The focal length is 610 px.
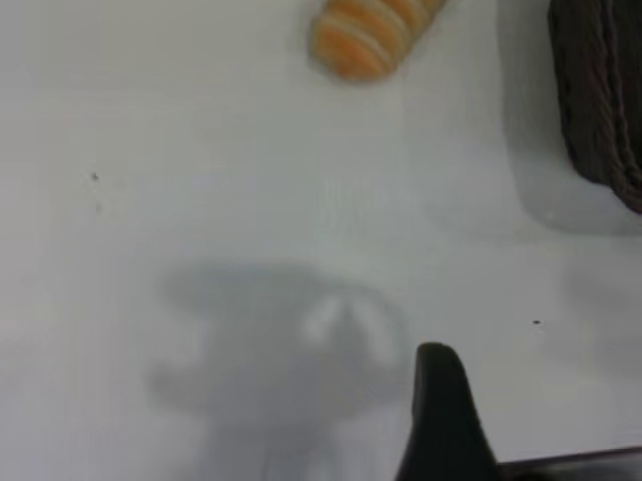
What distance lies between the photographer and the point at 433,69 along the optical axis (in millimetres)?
419

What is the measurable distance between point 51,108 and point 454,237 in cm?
27.5

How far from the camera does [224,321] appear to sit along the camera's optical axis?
1.297 feet

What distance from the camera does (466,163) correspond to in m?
0.415

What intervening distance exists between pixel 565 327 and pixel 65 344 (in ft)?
1.057

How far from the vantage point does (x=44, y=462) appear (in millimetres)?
381

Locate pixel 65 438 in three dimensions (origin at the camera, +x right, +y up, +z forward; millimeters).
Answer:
(-162, -118, 383)

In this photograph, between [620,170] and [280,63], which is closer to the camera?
[620,170]

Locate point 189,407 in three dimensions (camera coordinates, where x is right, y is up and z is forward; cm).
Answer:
(-8.7, -10.1, 39.0)

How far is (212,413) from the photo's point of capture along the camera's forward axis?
1.281 feet

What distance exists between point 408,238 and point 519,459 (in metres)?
0.160

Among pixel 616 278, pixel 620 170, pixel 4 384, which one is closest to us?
pixel 620 170

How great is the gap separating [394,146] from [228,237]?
0.415 ft

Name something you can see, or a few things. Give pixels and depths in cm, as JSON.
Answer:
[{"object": "basket", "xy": [602, 90], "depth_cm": 33.1}, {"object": "long bread", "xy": [371, 34], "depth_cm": 37.5}]

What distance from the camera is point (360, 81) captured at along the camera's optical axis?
1.360 ft

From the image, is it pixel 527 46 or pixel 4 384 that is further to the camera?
pixel 527 46

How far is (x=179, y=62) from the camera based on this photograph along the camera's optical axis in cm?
40.7

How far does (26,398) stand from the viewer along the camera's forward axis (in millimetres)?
383
